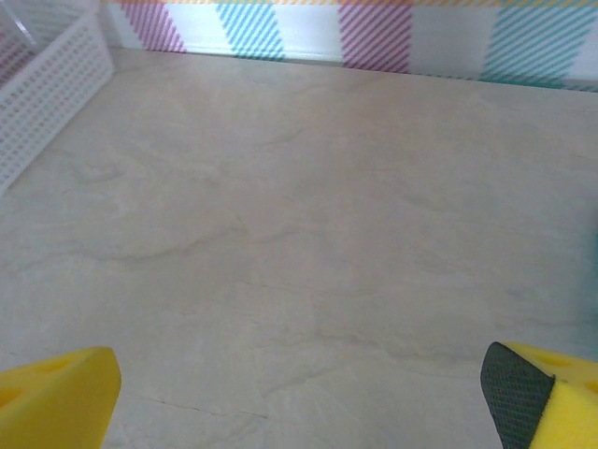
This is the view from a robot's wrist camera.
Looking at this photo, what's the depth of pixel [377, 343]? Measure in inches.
12.3 inches.
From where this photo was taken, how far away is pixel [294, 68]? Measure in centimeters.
51.2 centimeters.
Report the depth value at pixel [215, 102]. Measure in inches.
20.2 inches.
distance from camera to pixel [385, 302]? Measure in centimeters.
32.9 centimeters.
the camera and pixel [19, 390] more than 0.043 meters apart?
Yes.
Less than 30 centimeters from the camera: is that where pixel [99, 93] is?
No.
